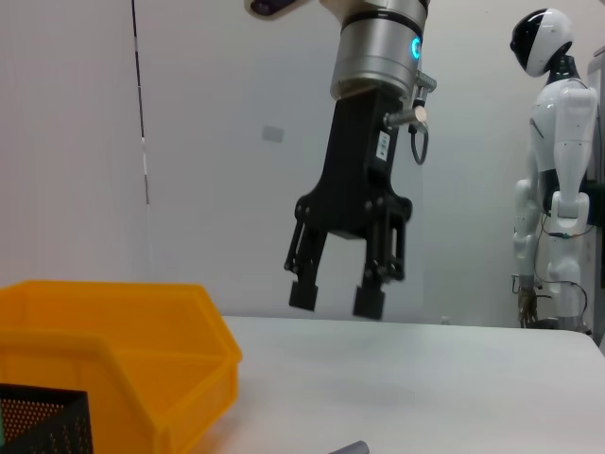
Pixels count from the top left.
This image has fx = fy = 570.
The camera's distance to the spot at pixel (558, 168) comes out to 170 centimetres.
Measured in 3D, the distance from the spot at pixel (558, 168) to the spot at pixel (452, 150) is 67 centimetres.
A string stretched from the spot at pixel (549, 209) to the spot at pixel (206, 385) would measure 161 centimetres.
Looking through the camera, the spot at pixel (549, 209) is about 179 centimetres away.
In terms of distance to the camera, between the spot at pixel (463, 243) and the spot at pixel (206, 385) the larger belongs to the spot at pixel (463, 243).
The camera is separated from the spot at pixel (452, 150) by 234 centimetres.
